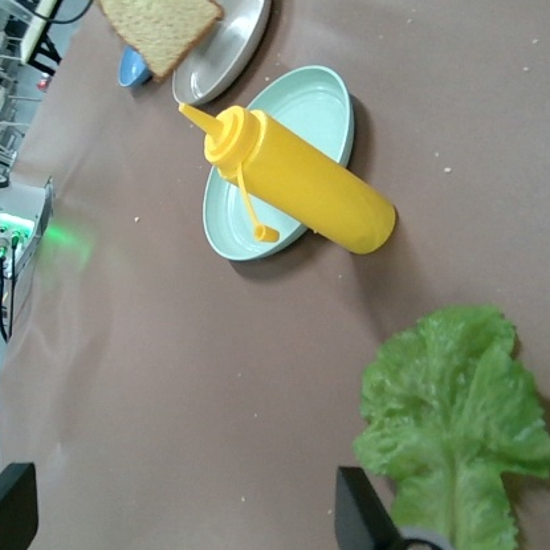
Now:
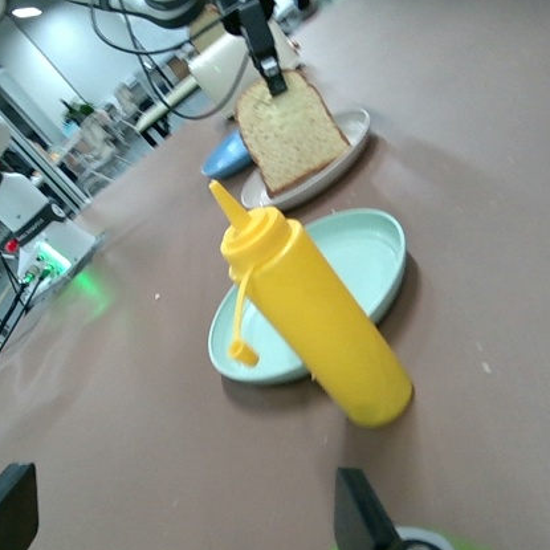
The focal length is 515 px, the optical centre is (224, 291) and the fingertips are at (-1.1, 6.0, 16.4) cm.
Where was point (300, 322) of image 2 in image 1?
[292, 191]
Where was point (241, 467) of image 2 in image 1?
[281, 325]
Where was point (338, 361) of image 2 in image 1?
[332, 210]
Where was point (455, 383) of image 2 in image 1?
[426, 191]
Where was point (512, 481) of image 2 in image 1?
[492, 248]
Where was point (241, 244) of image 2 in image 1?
[224, 148]
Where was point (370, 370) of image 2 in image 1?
[359, 208]
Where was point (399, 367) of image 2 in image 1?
[379, 196]
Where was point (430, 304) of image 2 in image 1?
[384, 133]
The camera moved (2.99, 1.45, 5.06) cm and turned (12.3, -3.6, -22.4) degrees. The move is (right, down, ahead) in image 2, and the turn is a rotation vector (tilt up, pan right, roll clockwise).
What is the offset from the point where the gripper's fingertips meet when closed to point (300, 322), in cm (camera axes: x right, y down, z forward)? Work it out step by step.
Match in image 1: (292, 191)
Lens distortion: small
With the camera's turn undone = (292, 191) rotated by (-12.3, 3.6, 22.4) degrees = (335, 339)
Disparity in x = 335 - 300 = 35 px
Pixels from centre = 335 - 224 = 111 px
Depth = (focal length * move right - pixels from centre * move ahead) / disparity = (515 * 2.99 - 111 * 5.06) / 35 = (1539.85 - 561.66) / 35 = 978.19 / 35 = 27.9 cm
Right of the camera = (x - centre x) * depth / focal length = (300 - 224) * 27.9 / 515 = 4.1 cm
Down from the camera = (y - centre y) * depth / focal length = (322 - 291) * 27.9 / 515 = 1.7 cm
Offset = (right, down, depth) - fingertips = (4.1, 1.7, 27.9) - (-1.1, 6.0, 16.4) = (5.2, -4.3, 11.5) cm
Between the fingers? no
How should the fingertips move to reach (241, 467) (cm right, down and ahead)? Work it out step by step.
Match in image 1: (281, 325)
Lens distortion: small
With the camera's turn undone = (281, 325) rotated by (-12.3, 3.6, 22.4) degrees = (276, 464)
Disparity in x = 276 - 241 = 35 px
Pixels from centre = 276 - 224 = 52 px
Depth = (focal length * move right - pixels from centre * move ahead) / disparity = (515 * 2.99 - 52 * 5.06) / 35 = (1539.85 - 263.12) / 35 = 1276.73 / 35 = 36.5 cm
Right of the camera = (x - centre x) * depth / focal length = (241 - 224) * 36.5 / 515 = 1.2 cm
Down from the camera = (y - centre y) * depth / focal length = (467 - 291) * 36.5 / 515 = 12.5 cm
Offset = (right, down, depth) - fingertips = (1.2, 12.5, 36.5) - (-1.1, 6.0, 16.4) = (2.3, 6.5, 20.1) cm
Between the fingers? no
